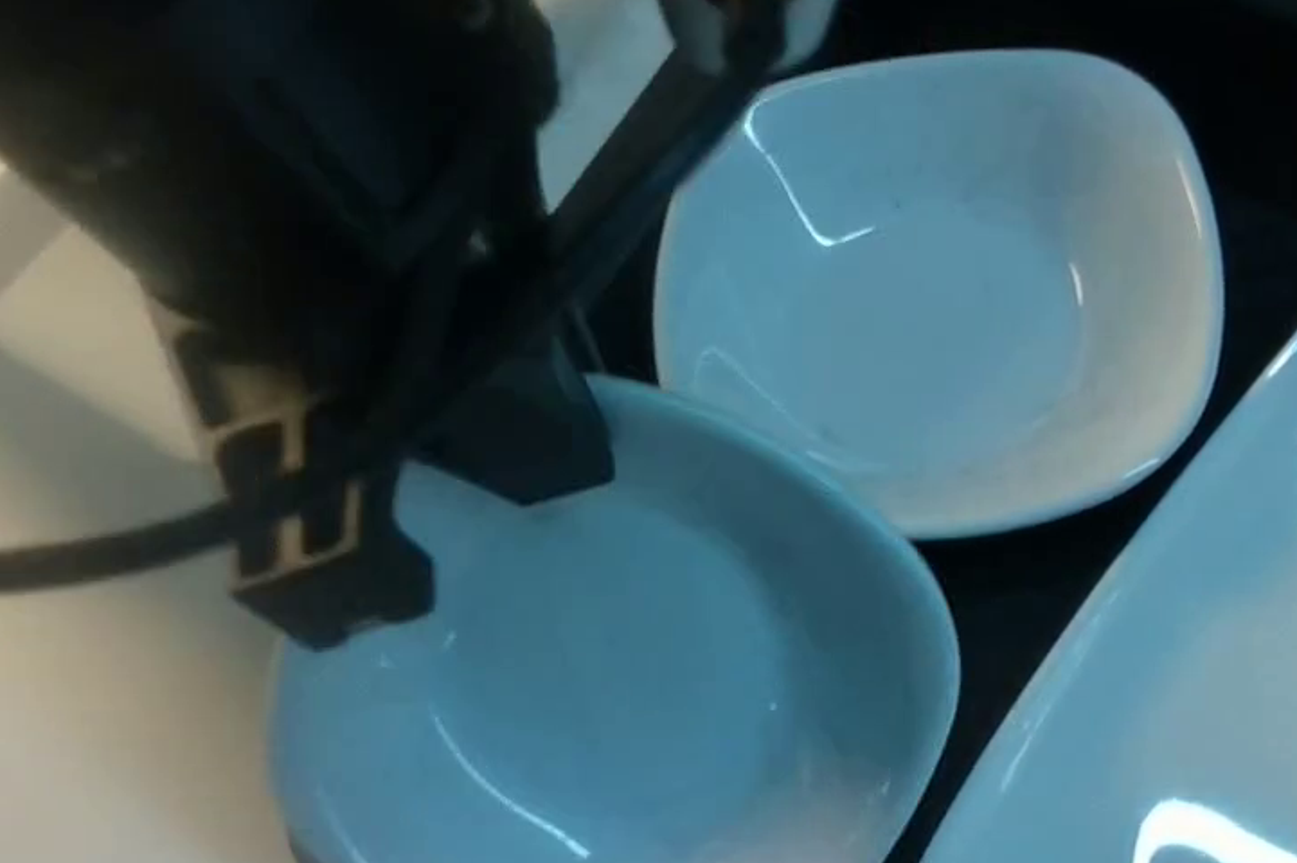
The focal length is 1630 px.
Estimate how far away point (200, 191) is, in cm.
22.6
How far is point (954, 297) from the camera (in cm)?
40.2
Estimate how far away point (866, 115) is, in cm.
40.6
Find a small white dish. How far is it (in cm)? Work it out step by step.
Location: (939, 266)
Edge pixels: (654, 304), (1221, 286)
Span in the image = √((1221 - 654)² + (304 - 286)²) = 567 px
Actual span ≈ 13.1 cm
Distance from the camera = focal length × actual span / span in the image = 1630 × 13.1 / 567 = 37.7 cm
